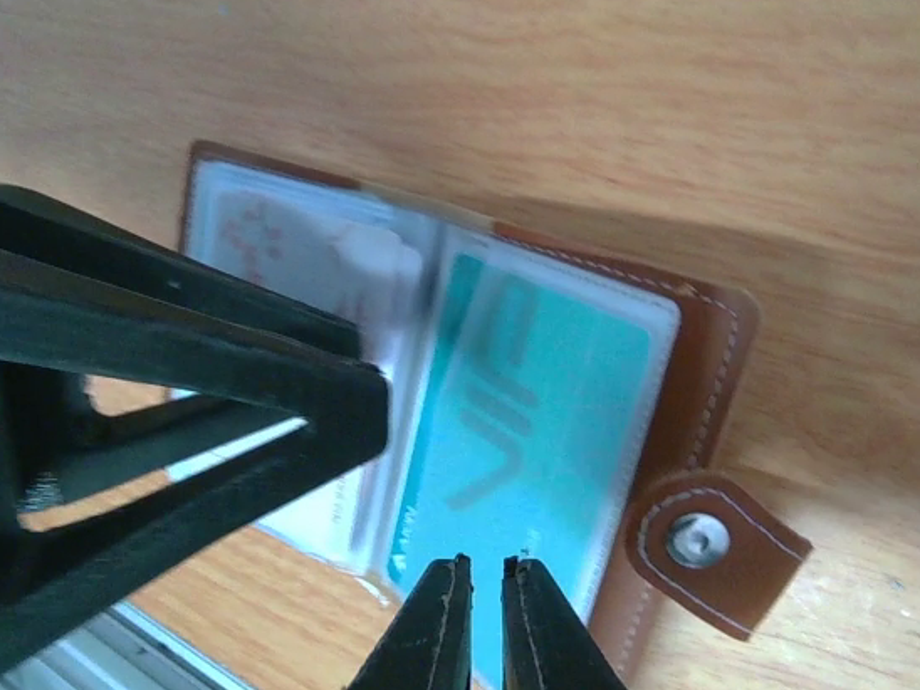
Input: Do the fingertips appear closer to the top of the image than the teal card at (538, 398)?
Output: No.
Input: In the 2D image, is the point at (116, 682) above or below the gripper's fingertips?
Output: Below.
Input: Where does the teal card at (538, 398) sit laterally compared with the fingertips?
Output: Right by 1.1 centimeters.
